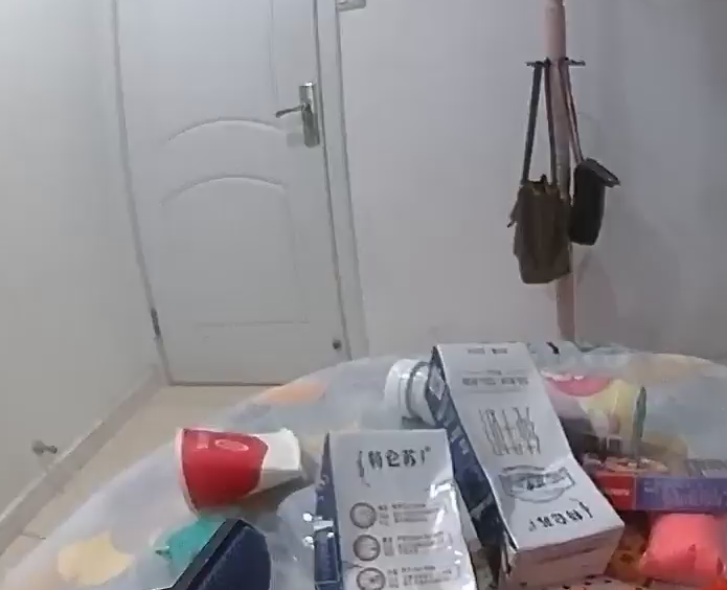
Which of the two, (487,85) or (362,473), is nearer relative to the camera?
(362,473)

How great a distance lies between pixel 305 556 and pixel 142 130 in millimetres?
2088

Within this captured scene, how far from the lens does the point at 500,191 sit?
1.836 metres

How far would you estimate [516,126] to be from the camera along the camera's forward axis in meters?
1.762

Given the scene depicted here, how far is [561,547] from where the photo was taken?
23.9 centimetres

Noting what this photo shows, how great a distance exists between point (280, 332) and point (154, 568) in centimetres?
191.0

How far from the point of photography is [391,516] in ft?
0.829

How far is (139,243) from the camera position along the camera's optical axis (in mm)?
2281

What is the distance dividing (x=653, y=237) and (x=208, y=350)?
5.208 ft

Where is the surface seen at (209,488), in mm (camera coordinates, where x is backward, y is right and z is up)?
(-342, -89, -104)

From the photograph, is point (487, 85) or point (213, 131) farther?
point (213, 131)

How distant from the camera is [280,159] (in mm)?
2019

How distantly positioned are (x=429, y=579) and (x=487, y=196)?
1705 mm

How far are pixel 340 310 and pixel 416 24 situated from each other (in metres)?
0.934

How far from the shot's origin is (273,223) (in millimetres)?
2098

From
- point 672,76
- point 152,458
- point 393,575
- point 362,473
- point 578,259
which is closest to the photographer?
point 393,575

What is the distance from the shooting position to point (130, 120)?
2.137 metres

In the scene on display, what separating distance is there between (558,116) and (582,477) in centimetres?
139.0

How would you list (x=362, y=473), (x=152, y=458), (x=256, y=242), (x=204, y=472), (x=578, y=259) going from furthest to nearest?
(x=256, y=242) → (x=578, y=259) → (x=152, y=458) → (x=204, y=472) → (x=362, y=473)

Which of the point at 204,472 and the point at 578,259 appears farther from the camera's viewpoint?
the point at 578,259

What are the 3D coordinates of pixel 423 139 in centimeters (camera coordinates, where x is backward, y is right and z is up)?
(-186.2, 16.3, 45.7)

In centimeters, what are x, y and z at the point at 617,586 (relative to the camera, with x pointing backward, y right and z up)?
(-25.3, 11.0, -13.3)

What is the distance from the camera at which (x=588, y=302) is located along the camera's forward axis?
187.9cm
